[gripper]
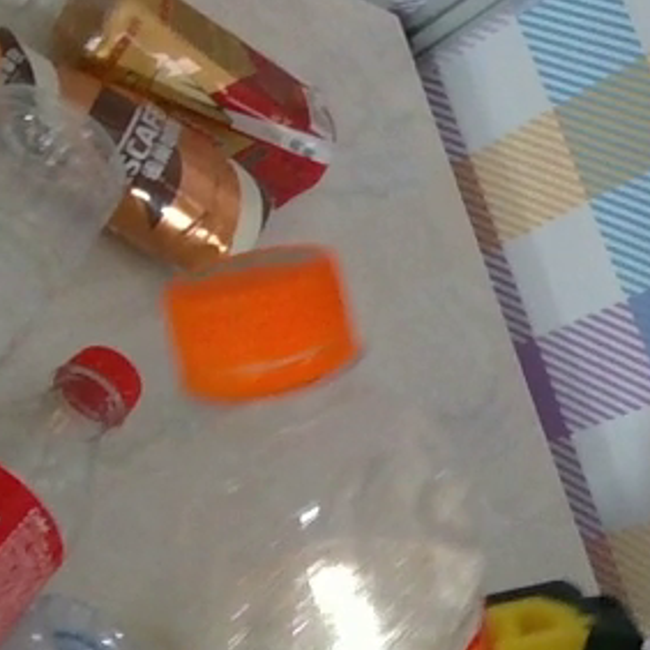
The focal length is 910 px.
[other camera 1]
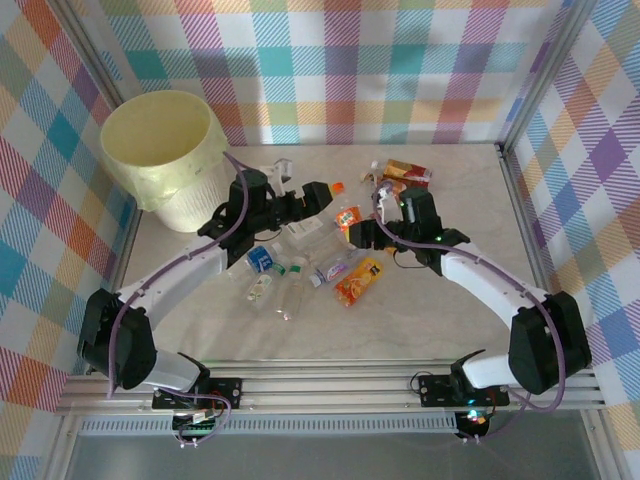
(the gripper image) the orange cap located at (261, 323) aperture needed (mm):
30
